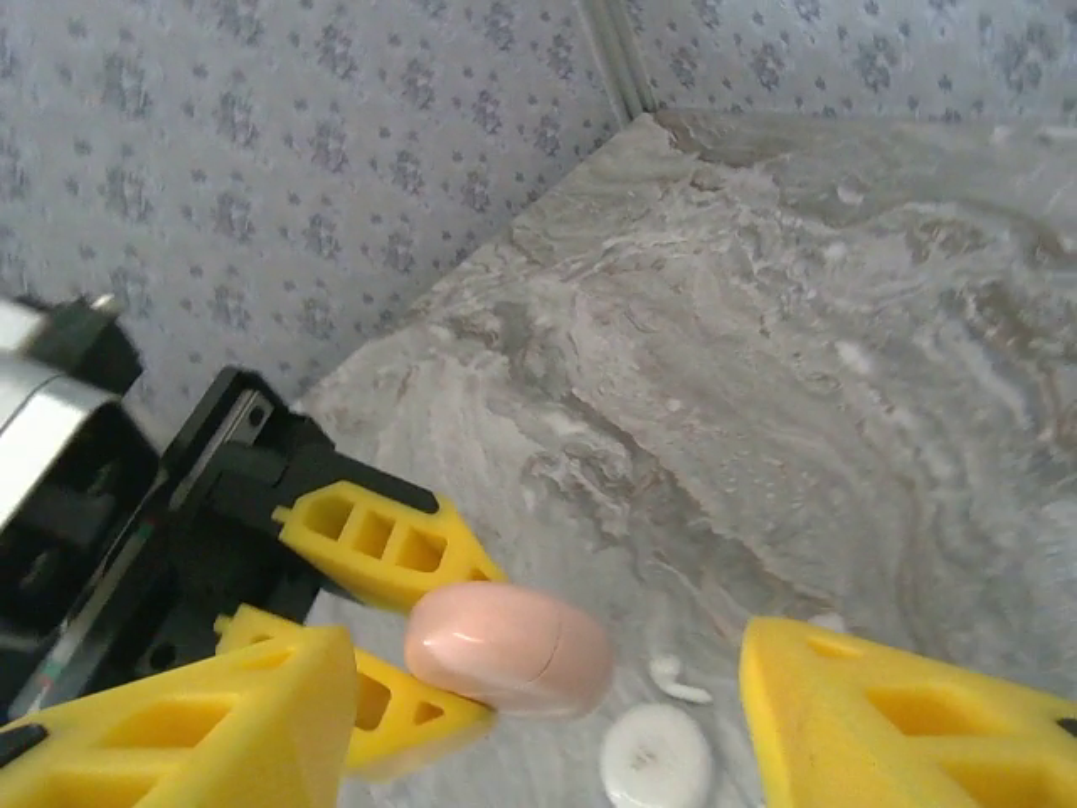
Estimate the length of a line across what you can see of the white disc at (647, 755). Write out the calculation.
True span ≈ 4.8 cm
Endpoints: (599, 755), (710, 755)
Apparent span = 710 - 599 = 111 px
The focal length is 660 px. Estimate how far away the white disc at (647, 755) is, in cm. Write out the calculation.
Depth = focal length × true span / apparent span = 660 × 4.8 / 111 = 28.5 cm
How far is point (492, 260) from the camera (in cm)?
69.3
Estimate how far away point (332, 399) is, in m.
0.64
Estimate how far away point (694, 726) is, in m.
0.29
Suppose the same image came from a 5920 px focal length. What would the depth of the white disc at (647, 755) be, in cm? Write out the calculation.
Depth = focal length × true span / apparent span = 5920 × 4.8 / 111 = 256.0 cm
